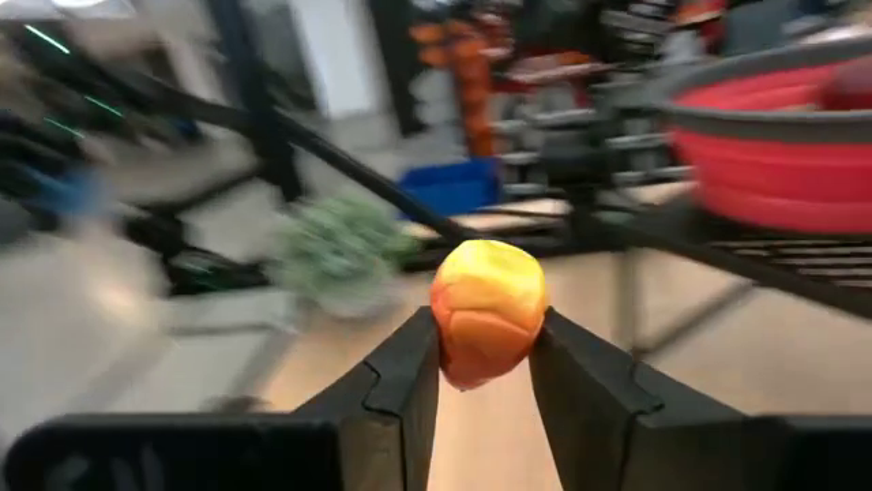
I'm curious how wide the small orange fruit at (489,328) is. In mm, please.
approximately 25 mm

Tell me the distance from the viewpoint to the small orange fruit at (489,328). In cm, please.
approximately 9.0 cm

